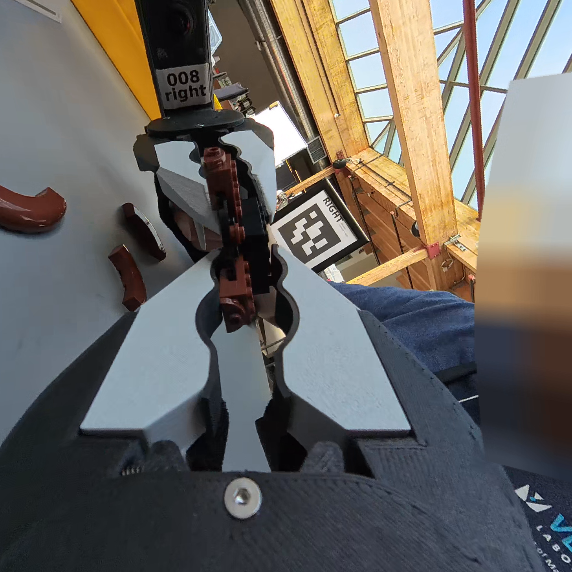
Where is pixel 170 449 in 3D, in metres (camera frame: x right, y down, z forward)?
(-0.022, 0.031, 0.059)

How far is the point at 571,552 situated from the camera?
260 mm

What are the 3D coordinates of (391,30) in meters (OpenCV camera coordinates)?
(1.236, -3.090, 3.901)

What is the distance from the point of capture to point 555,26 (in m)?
4.982

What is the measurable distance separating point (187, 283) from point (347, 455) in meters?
0.069

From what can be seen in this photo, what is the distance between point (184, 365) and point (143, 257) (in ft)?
0.648

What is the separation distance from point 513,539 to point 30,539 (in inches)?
2.85

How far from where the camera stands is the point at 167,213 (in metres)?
0.223

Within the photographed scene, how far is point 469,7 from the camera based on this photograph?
155.94 inches

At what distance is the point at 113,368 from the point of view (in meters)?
0.073

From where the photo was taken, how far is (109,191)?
23.9cm

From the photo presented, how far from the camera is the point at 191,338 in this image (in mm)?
83

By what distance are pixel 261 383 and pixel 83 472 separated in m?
0.336

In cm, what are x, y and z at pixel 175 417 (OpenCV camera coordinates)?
(-2.4, 2.8, 6.5)

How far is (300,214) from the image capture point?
104.7 centimetres

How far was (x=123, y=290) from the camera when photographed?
197mm
